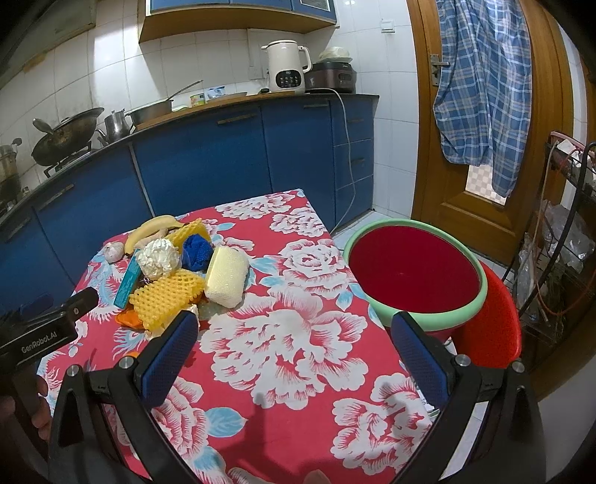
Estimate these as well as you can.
<question>Determine the physical width of the white sponge at (227, 277). Report lengths in cm. Just the number.</question>
<answer>5.1</answer>
<question>which is nearer, the white sponge at (227, 277) or the wooden door at (430, 161)</question>
<answer>white sponge</answer>
